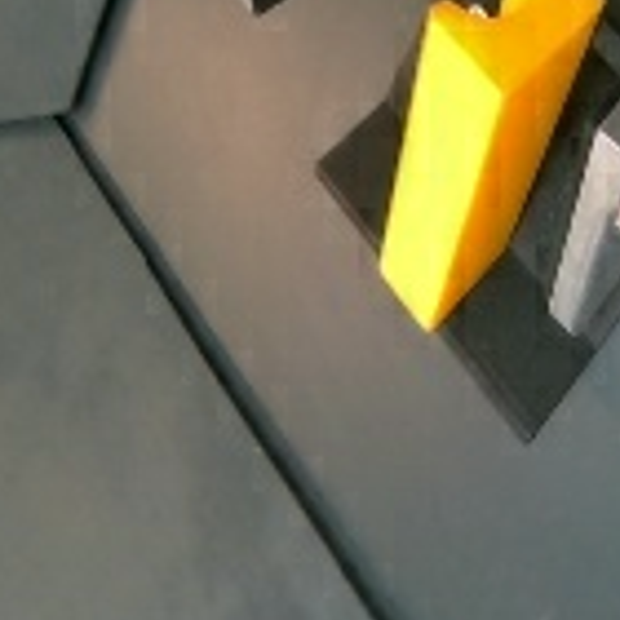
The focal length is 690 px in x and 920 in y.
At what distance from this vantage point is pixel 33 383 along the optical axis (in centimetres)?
38.7

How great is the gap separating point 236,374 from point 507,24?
23.9 centimetres

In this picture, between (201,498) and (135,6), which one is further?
(135,6)

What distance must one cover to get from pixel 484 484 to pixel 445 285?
0.323 feet

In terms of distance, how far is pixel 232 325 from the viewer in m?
0.38

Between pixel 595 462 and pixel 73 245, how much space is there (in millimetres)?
295

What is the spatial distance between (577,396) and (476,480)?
2.22 inches

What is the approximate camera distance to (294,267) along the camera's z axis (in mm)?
349

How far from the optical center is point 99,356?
1.274ft

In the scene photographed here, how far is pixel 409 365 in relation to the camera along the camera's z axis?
0.32 m

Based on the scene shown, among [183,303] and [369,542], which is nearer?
[369,542]

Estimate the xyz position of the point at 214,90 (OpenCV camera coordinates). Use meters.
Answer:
(-0.049, -0.087, 0.364)

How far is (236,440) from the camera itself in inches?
14.44

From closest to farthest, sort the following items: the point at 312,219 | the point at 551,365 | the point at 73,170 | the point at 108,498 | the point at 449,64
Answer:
the point at 449,64, the point at 551,365, the point at 312,219, the point at 108,498, the point at 73,170

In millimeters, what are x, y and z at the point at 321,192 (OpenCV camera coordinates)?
(6, -43, 333)

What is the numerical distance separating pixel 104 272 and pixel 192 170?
2.74 inches

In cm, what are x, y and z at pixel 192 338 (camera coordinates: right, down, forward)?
(-6.4, 1.1, 39.1)

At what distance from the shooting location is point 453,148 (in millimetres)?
195

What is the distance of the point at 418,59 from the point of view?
28.6cm

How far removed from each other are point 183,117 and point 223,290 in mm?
74

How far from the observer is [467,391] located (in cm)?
30.2

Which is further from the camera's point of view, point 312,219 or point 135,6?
point 135,6

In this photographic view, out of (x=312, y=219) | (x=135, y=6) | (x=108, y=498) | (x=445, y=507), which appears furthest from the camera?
(x=135, y=6)
